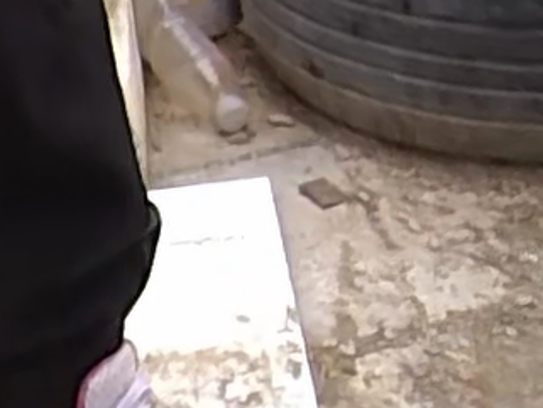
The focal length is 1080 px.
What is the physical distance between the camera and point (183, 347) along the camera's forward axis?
0.767m

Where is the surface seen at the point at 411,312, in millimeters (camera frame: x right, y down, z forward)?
(102, 78, 786)

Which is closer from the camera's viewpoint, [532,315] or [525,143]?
[532,315]

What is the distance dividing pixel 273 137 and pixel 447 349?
30.3 cm

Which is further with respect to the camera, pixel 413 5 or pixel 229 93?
pixel 229 93

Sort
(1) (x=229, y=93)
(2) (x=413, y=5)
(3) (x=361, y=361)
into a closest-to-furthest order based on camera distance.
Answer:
1. (3) (x=361, y=361)
2. (2) (x=413, y=5)
3. (1) (x=229, y=93)

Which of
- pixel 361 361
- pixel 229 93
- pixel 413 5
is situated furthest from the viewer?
pixel 229 93

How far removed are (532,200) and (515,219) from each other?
2.7 cm

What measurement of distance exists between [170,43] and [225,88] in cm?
9.8

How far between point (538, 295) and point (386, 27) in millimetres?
236

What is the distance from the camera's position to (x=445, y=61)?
0.836 meters

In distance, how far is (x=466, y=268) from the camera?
0.806 metres

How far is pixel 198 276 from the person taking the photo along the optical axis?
821 millimetres

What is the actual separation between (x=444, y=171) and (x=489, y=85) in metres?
0.101

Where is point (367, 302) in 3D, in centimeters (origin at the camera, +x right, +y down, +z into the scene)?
(7.2, 7.3, 80.2)

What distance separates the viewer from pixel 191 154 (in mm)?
988

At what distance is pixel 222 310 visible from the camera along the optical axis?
0.787 meters

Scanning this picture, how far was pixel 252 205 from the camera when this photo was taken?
880 mm

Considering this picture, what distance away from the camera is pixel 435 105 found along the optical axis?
87.1 centimetres

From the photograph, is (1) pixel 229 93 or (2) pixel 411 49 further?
(1) pixel 229 93

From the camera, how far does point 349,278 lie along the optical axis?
0.821 meters

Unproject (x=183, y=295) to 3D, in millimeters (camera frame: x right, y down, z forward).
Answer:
(-66, 68, 809)

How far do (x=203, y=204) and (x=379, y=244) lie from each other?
0.148 meters
